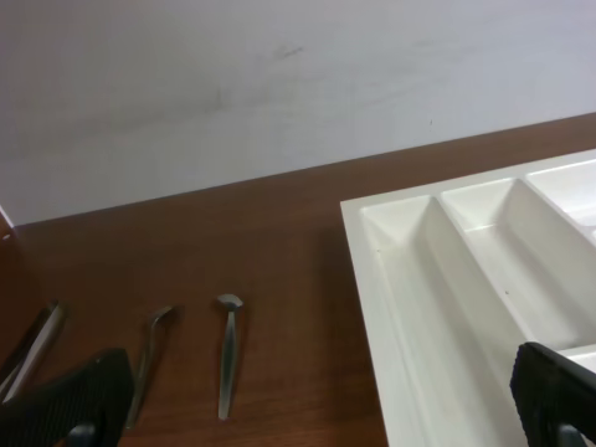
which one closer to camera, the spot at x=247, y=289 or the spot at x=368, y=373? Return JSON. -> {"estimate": "spot at x=368, y=373"}
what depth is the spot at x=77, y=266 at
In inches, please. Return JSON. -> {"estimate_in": 20.9}
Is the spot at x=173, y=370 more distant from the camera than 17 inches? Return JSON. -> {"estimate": false}
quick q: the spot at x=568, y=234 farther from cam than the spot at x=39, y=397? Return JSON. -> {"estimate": true}
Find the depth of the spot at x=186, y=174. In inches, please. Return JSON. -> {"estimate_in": 25.1}
